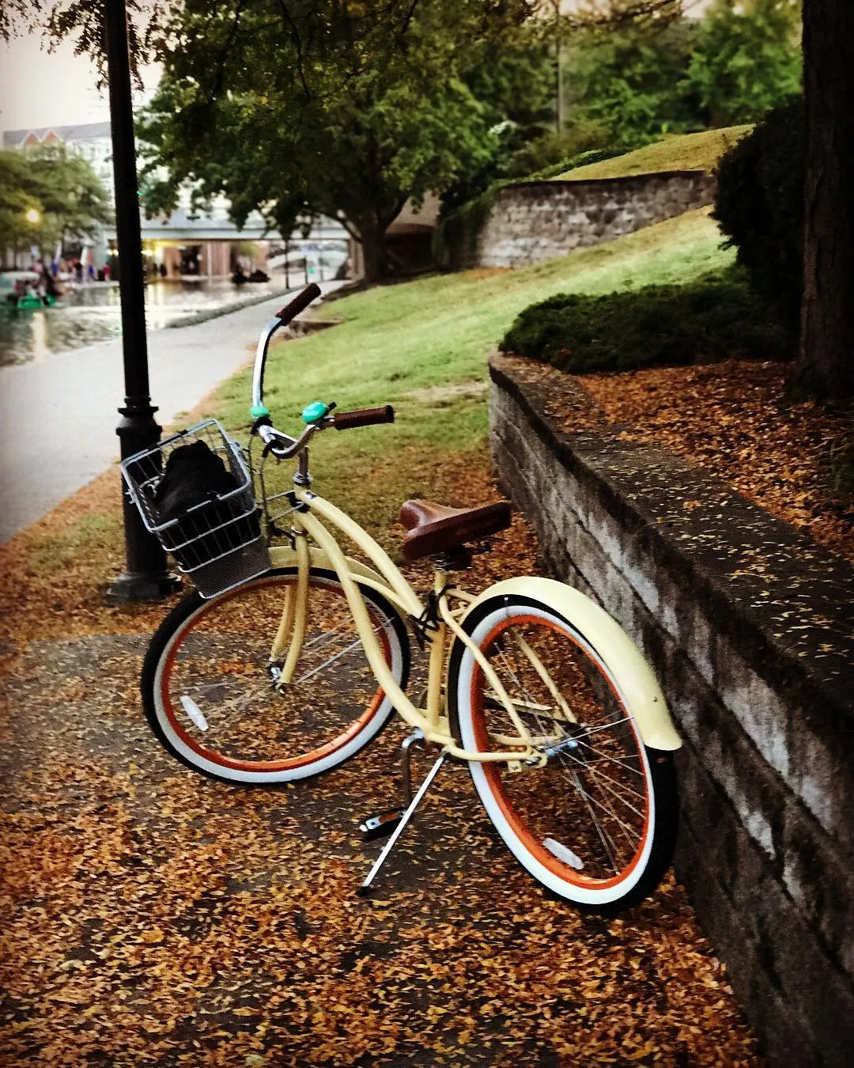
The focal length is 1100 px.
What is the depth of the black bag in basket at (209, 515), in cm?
290.0
